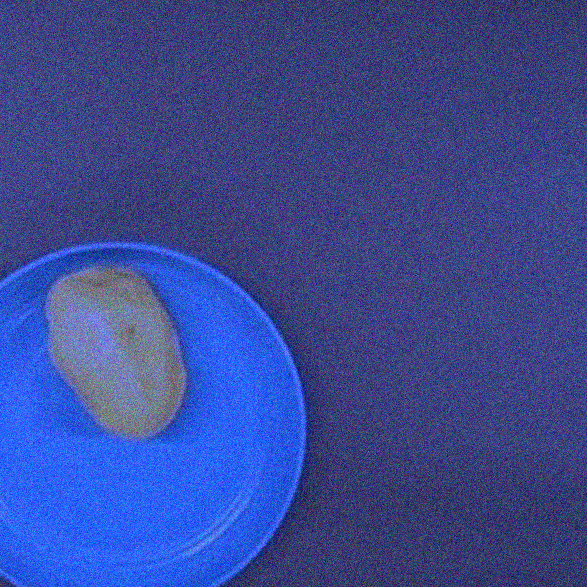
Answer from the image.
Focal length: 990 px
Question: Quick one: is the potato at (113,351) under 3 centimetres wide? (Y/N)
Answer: N

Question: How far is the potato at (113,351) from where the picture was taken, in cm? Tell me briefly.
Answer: The estimated depth of the potato at (113,351) from the camera is 48.4 centimetres.

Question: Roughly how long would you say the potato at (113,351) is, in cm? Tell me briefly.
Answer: The longest visible dimension of the potato at (113,351) is 8.9 centimetres.

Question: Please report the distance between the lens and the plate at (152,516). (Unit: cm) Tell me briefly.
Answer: In this image, the depth of the plate at (152,516) is roughly 54.0 centimetres.

